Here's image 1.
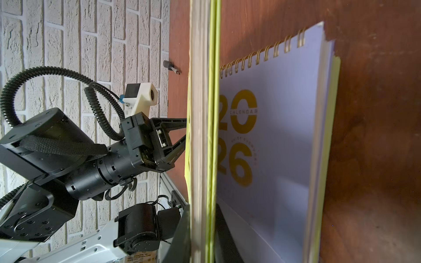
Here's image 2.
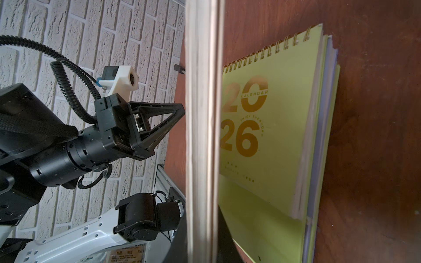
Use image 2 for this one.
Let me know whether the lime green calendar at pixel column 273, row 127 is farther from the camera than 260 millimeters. nope
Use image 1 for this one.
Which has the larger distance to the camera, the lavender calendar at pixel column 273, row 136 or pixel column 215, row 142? the lavender calendar at pixel column 273, row 136
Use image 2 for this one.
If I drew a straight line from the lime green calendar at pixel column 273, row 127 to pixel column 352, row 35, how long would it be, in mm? 122 millimeters
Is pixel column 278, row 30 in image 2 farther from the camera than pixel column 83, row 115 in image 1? nope
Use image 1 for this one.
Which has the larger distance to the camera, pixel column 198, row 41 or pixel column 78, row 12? pixel column 78, row 12
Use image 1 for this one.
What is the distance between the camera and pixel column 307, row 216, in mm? 88 millimeters
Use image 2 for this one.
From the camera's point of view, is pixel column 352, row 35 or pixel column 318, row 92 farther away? pixel column 352, row 35
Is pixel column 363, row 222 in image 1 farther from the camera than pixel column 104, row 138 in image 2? nope
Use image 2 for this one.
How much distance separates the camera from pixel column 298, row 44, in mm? 119 millimeters
